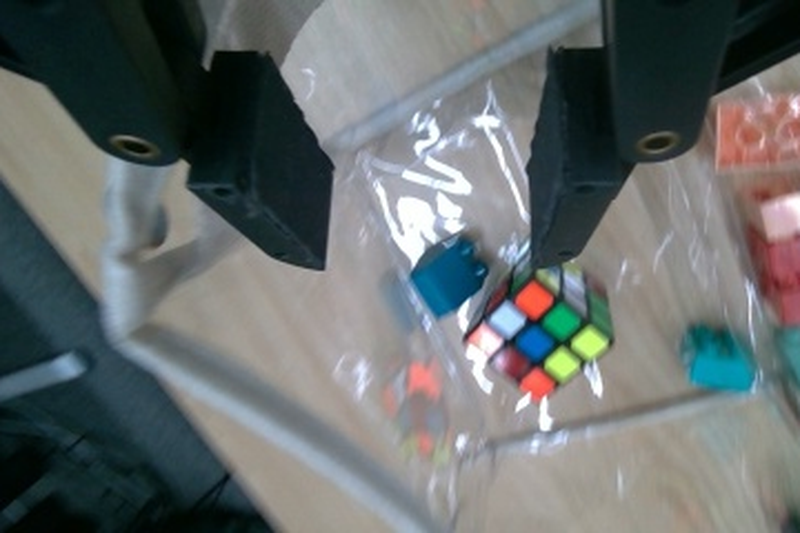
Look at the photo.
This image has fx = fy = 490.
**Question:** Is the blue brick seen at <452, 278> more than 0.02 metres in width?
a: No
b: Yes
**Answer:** b

